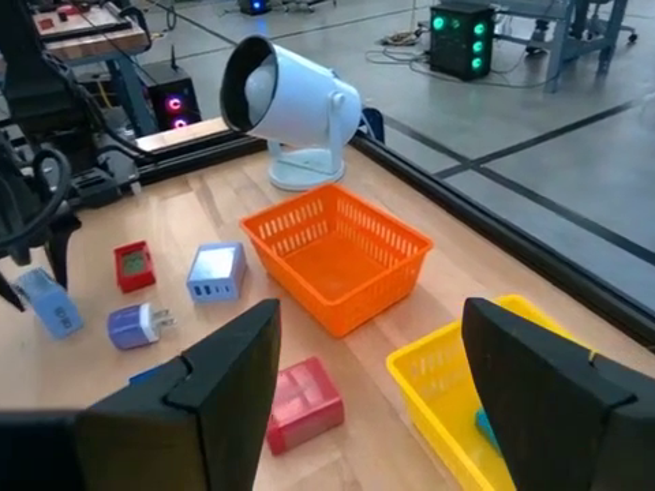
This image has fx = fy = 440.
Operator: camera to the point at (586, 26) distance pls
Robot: Maybe 309.0 centimeters.
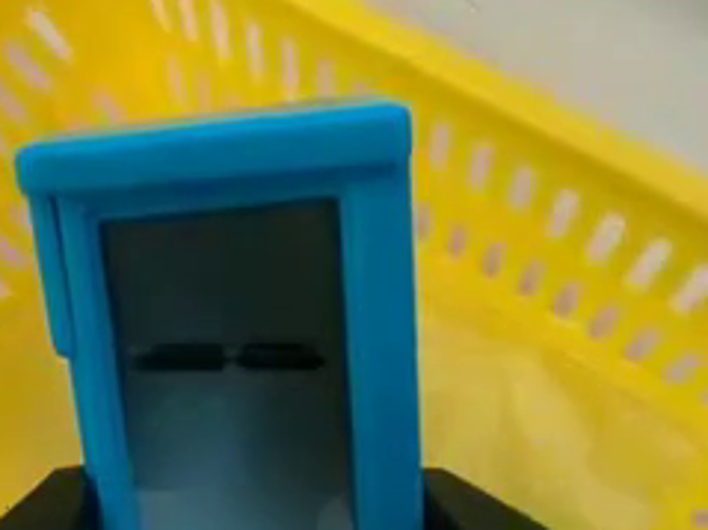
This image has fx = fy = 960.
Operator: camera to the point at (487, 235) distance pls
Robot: Maybe 16.6 centimeters.
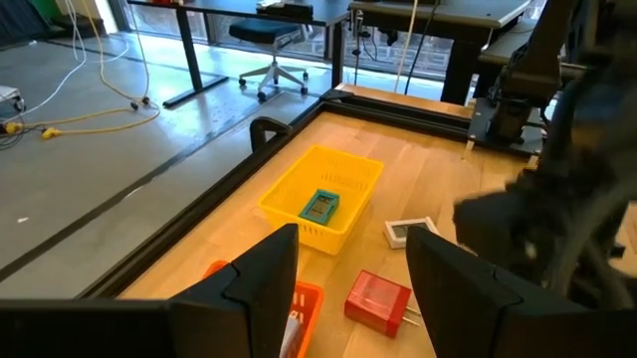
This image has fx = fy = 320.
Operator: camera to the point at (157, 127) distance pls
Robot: Maybe 237.2 centimeters.
